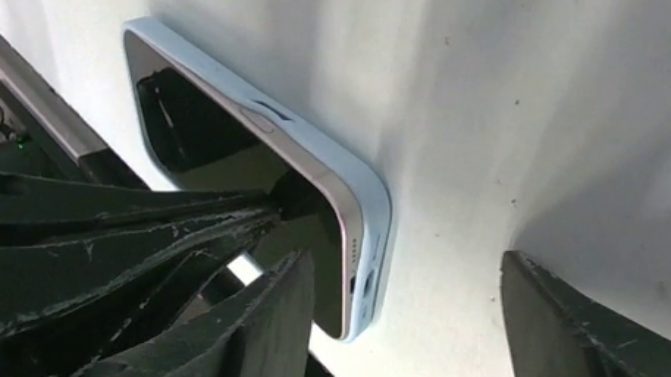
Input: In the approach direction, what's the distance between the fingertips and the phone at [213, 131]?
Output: 2.7 inches
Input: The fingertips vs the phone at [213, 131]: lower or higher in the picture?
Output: Lower
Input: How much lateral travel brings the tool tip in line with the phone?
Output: Left 2.8 inches
